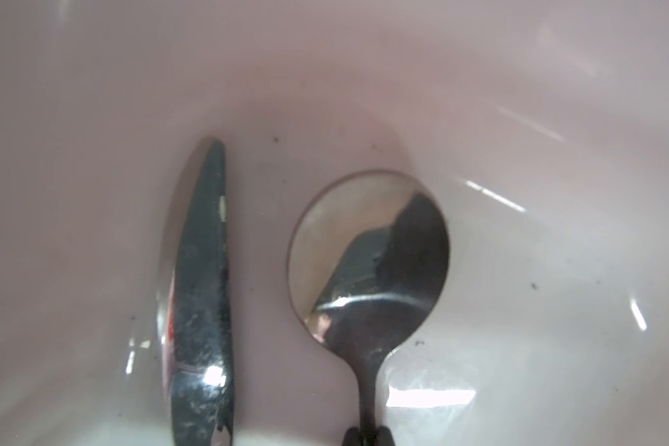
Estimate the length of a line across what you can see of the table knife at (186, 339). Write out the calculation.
True size ≈ 1.7 cm
Opposite edges: (160, 340), (231, 338)
Size in pixels = √((231 − 160)² + (340 − 338)²) = 71 px
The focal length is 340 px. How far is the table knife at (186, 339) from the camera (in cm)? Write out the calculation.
Depth = focal length × true size ÷ size in pixels = 340 × 1.7 ÷ 71 = 8.1 cm
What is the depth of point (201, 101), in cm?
6.8
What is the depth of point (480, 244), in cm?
8.3
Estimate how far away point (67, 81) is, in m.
0.06
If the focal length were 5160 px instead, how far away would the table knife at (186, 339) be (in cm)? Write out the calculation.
Depth = focal length × true size ÷ size in pixels = 5160 × 1.7 ÷ 71 = 123.5 cm
